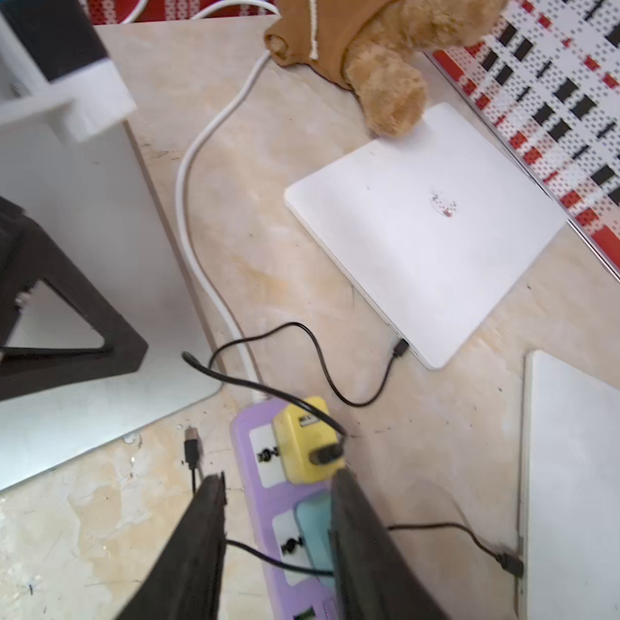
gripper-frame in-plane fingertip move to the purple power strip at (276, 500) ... 0.1 cm right and 11.1 cm down
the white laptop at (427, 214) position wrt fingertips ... 16.4 cm right, 0.2 cm up and 31.6 cm forward
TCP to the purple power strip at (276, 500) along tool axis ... 8.1 cm
